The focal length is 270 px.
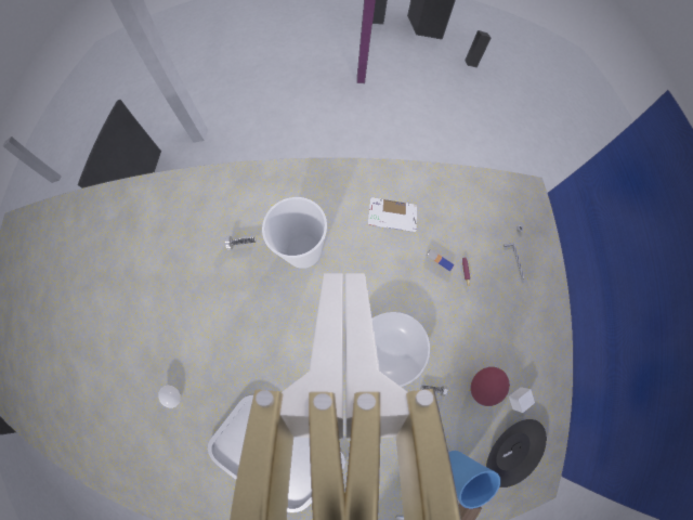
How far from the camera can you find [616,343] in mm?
358

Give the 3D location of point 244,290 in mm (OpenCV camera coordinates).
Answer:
(-169, 51, 427)

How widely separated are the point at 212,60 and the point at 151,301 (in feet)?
8.00

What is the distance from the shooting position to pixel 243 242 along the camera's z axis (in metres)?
0.43

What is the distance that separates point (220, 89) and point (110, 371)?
204.7cm

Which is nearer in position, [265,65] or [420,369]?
[420,369]

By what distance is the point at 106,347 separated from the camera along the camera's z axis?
1.247ft

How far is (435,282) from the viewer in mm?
444

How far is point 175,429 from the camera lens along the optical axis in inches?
13.91

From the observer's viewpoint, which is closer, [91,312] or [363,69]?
[91,312]

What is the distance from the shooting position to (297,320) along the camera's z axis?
419 mm

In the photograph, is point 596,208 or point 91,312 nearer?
point 91,312

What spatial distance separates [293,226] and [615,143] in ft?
2.28

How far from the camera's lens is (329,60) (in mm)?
1751

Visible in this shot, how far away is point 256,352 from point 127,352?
0.914 feet

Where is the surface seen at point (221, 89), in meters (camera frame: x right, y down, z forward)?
(-0.953, -1.300, 1.642)

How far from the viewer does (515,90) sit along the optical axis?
1812mm
